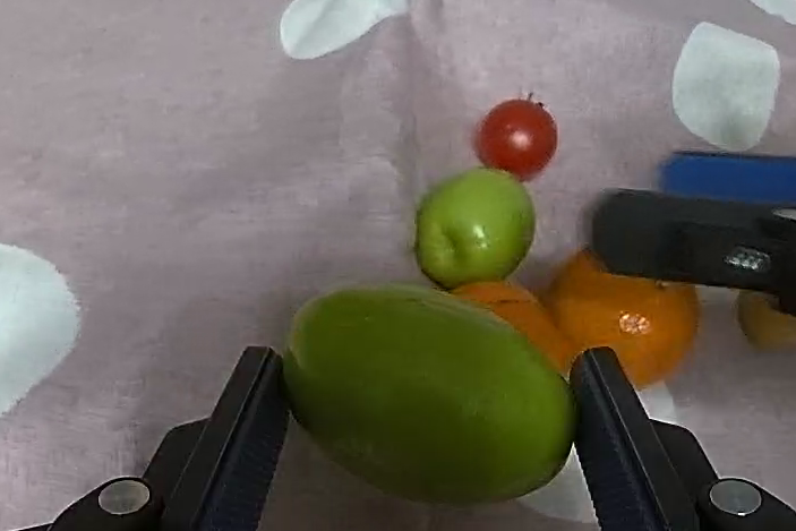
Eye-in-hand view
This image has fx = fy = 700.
Input: In top-left-origin pixel coordinates, would checking whether the y of the green fruit at <414, 387> is below the y of the cherry tomato at <515, 137> numerically return true?
A) no B) yes
Output: A
Input: If I push the pink polka-dot cloth at <100, 56> from its left side, will it move away from the centre or toward the centre of the photo?
A) toward the centre B) away from the centre
Output: A
Input: To slide the pink polka-dot cloth at <100, 56> to the horizontal centre of the photo, which way should it move, left or right?
A) right B) left
Output: A
Input: Would a student be correct in claiming the camera is closer to the cherry tomato at <515, 137> than to the green fruit at <414, 387>?
A) no B) yes
Output: A
